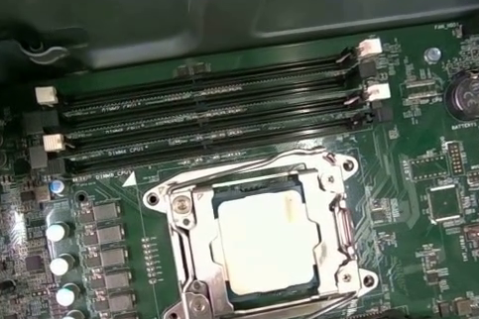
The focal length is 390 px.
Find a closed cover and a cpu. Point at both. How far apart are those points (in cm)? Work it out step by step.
Closed cover: pixel (333, 188), depth ≈ 18.1 cm
Cpu: pixel (266, 245), depth ≈ 17.6 cm
Offset in the image plane ≈ 4.1 cm
Depth offset = 18.1 - 17.6 = 0.5 cm
Total distance = √(offset in the image plane² + depth offset²) = √(4.1² + 0.5²) = 4.1 cm
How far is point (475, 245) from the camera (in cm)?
19.0
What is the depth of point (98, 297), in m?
0.178
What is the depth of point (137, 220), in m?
0.181
